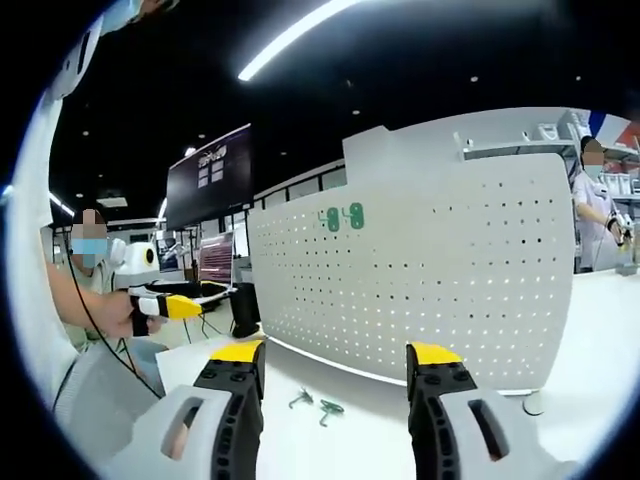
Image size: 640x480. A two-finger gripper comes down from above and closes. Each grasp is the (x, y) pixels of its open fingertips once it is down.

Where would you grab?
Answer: [[321, 417], [340, 400]]

